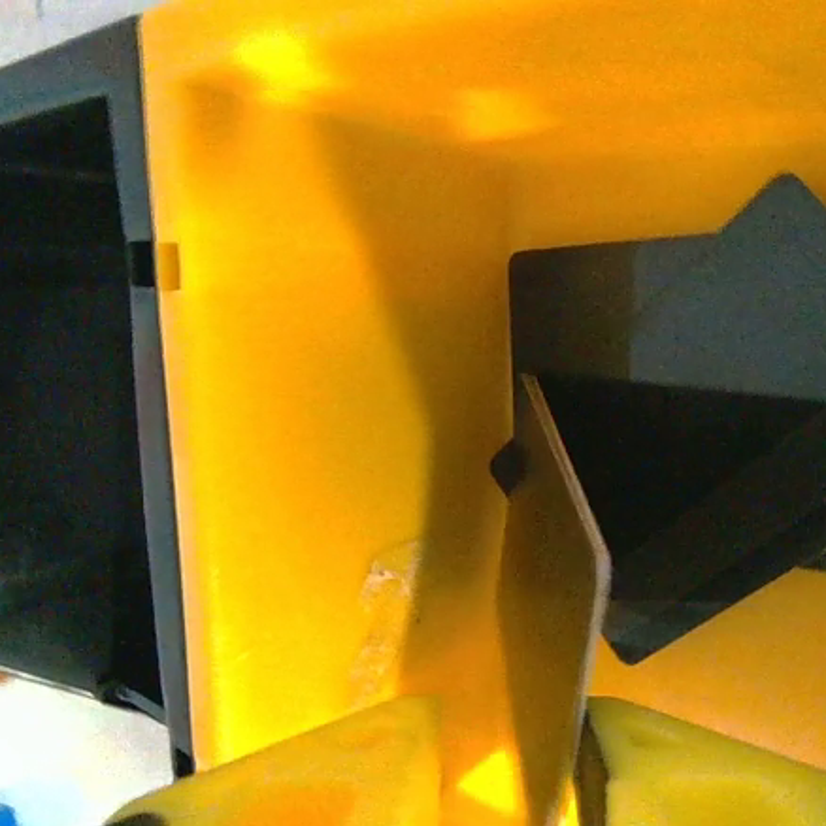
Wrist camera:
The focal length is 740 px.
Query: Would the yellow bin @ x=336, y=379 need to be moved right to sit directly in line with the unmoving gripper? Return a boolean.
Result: true
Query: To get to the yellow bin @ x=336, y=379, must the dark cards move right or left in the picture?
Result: left
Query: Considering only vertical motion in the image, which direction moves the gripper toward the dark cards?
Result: up
